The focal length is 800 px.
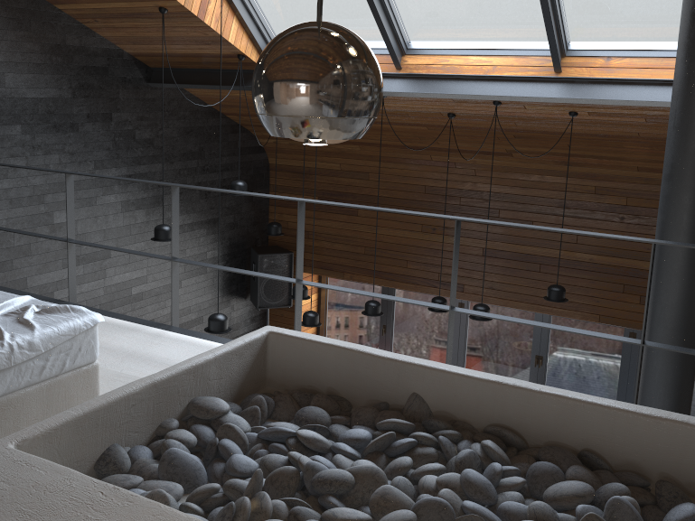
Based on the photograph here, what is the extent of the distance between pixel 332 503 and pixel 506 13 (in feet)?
15.5

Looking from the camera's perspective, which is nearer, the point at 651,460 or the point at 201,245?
the point at 651,460

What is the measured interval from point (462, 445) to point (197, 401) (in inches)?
35.6

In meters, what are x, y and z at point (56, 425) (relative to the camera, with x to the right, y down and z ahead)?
(-0.83, 0.47, 2.25)

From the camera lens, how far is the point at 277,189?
32.8 ft

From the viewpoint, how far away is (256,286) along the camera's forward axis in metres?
9.57

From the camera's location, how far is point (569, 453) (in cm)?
259

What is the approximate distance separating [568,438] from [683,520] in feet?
1.59

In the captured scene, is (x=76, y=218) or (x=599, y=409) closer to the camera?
(x=599, y=409)

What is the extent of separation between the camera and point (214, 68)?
7.48 meters

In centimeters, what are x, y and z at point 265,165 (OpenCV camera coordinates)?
(-102, -118, 991)

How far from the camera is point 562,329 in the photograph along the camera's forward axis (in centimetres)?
393

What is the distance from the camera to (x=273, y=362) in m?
3.19

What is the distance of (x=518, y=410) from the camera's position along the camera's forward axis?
108 inches

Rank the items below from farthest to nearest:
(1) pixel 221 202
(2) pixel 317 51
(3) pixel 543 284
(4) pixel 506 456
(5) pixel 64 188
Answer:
(1) pixel 221 202, (3) pixel 543 284, (5) pixel 64 188, (4) pixel 506 456, (2) pixel 317 51

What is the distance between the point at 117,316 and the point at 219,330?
0.97 meters

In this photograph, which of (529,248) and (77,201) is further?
(529,248)

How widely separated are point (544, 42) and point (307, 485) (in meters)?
4.76

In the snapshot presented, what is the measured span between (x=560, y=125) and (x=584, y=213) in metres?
1.49

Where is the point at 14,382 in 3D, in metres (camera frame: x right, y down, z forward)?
(-1.19, 0.43, 2.81)

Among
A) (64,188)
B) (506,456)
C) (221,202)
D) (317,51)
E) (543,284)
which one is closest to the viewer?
(317,51)

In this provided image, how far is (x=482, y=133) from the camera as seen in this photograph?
25.5 ft

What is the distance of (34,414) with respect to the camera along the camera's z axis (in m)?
2.91
